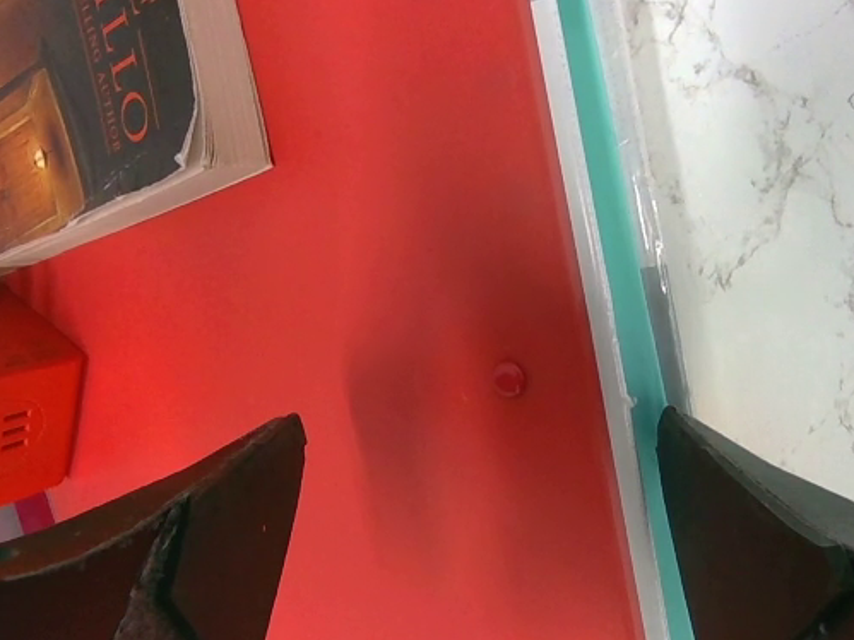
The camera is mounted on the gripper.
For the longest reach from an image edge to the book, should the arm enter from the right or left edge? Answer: right
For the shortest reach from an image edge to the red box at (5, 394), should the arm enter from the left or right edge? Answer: left
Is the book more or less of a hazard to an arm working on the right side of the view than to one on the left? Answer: less
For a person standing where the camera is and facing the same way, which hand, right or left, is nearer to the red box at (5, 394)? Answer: left
